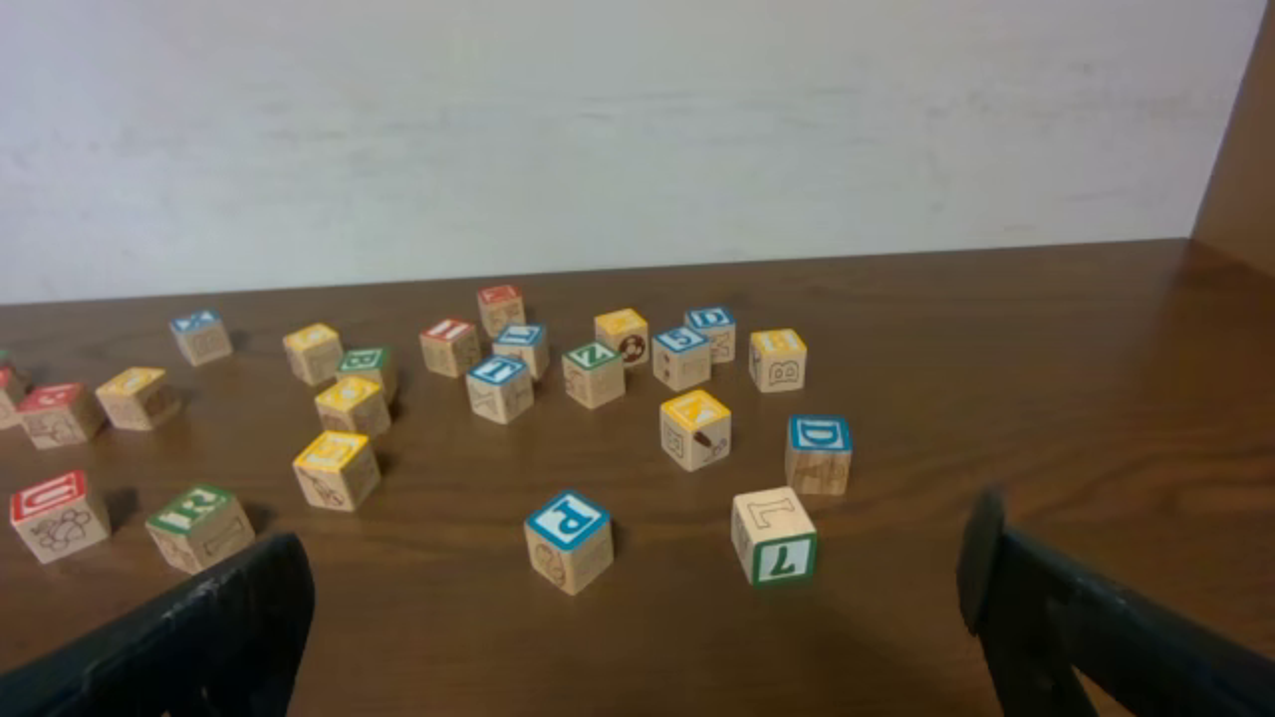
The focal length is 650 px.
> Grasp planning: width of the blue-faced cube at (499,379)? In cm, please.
3.9
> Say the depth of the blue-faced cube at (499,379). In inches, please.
15.9
